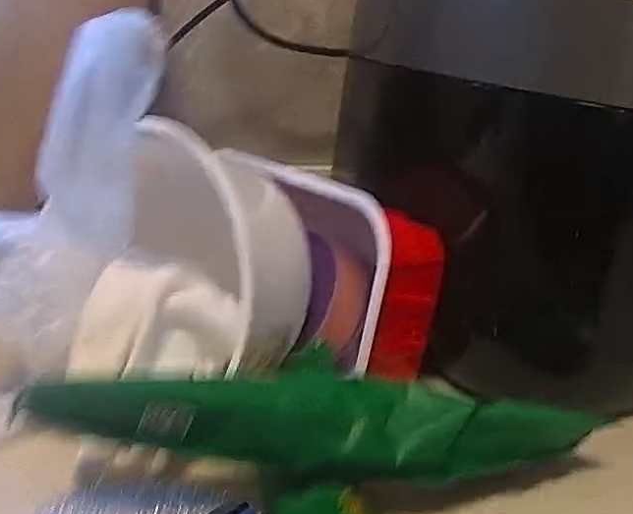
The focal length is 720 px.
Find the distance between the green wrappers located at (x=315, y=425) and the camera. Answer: 266 mm
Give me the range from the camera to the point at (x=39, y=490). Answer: 307 mm
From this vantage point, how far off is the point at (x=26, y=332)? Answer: 313 mm
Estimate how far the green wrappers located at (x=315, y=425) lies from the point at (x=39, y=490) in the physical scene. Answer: 140 mm
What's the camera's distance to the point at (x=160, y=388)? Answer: 241 mm
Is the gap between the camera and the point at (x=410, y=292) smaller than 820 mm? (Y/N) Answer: Y
